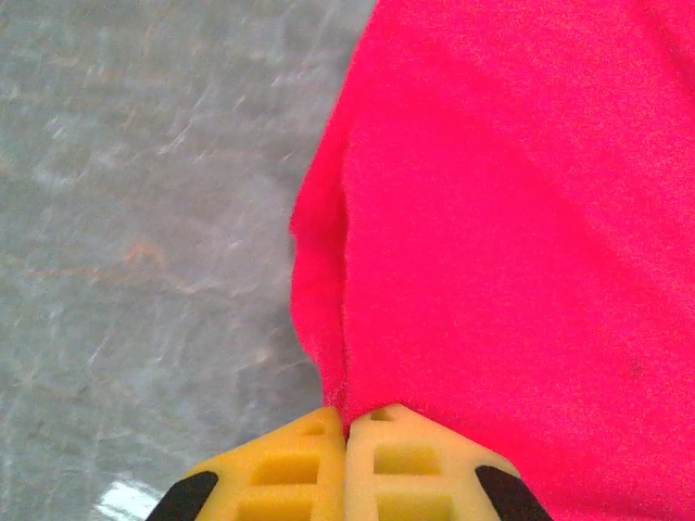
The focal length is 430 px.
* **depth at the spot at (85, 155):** 22 cm
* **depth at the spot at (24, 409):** 20 cm
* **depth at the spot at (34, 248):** 21 cm
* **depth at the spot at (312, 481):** 7 cm
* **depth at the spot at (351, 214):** 21 cm
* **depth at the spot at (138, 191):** 22 cm
